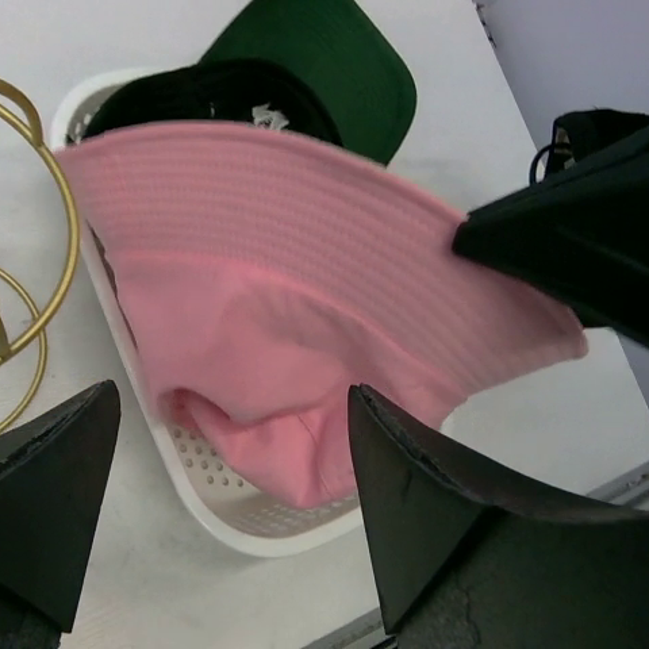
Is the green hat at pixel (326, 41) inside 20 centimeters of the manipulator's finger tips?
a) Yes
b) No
b)

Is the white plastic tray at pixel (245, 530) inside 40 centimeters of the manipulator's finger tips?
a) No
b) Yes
b)

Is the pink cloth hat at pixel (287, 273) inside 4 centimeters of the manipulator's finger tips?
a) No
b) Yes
a)

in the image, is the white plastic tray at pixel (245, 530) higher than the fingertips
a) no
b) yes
a)

